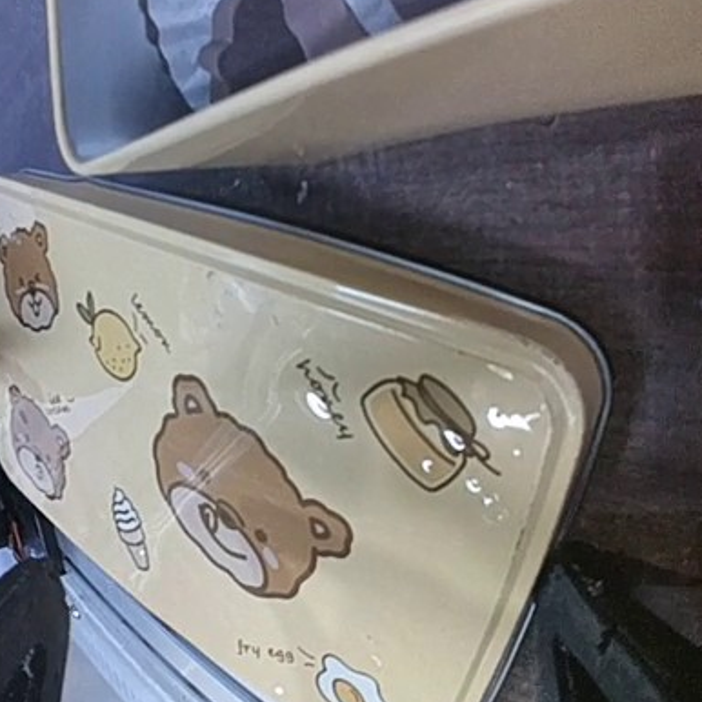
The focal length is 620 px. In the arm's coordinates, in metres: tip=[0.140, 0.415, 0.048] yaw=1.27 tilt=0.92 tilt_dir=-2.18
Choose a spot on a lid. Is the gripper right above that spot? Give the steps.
Lid: pixel (279, 417)
Where the gripper would land: (366, 560)
Offset right in the image: about -0.020 m
Offset up in the image: about 0.023 m
Image right, in the arm's axes = (cos(yaw), sin(yaw)) = (cos(1.27), sin(1.27)) = (0.296, 0.955)
Image up, in the arm's axes = (-sin(yaw), cos(yaw)) = (-0.955, 0.296)
Move = offset right * image right + offset up * image up = -0.020 * (0.296, 0.955) + 0.023 * (-0.955, 0.296) = (-0.028, -0.012) m
New position = tip + move = (0.140, 0.415) + (-0.028, -0.012) = (0.112, 0.403) m
Distance to move = sqrt((-0.028)^2 + (-0.012)^2) = 0.030 m
Lined up (within 0.02 m)? 0.030 >= 0.02, so no
